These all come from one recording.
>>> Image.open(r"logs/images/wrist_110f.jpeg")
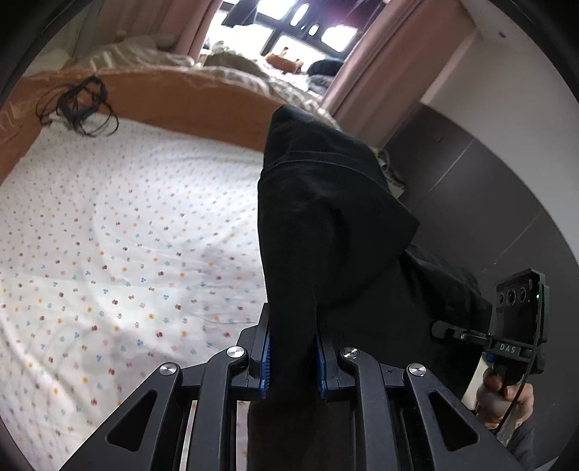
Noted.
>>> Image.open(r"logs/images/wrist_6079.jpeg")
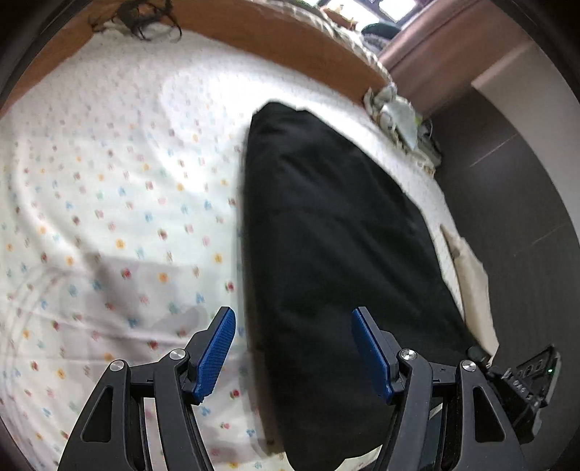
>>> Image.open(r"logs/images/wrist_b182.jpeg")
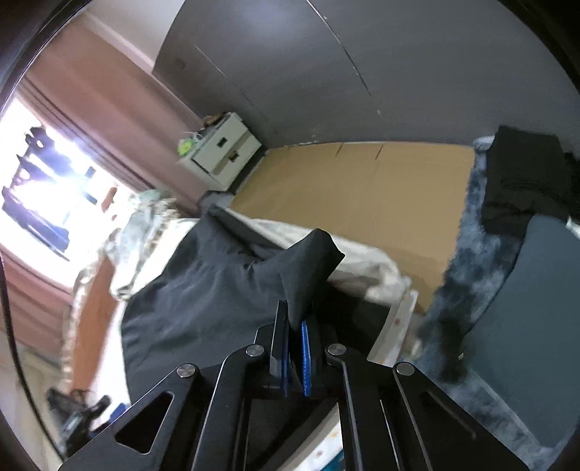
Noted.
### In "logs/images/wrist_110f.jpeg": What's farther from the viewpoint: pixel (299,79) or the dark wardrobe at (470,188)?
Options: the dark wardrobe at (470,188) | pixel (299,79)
pixel (299,79)

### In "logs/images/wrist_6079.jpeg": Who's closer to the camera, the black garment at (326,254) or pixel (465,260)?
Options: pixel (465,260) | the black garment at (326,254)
the black garment at (326,254)

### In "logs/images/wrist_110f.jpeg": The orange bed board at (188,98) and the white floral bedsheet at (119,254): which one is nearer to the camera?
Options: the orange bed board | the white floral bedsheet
the white floral bedsheet

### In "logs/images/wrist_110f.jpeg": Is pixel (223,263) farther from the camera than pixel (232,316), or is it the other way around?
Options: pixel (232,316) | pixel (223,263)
pixel (223,263)

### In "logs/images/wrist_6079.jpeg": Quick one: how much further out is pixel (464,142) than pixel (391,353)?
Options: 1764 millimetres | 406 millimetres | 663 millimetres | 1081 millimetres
1081 millimetres

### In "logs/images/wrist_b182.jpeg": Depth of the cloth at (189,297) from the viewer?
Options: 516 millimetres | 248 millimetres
248 millimetres

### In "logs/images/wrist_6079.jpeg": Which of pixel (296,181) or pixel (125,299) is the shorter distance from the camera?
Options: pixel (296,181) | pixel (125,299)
pixel (125,299)

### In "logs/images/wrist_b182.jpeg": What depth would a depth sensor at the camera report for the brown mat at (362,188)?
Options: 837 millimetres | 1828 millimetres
837 millimetres

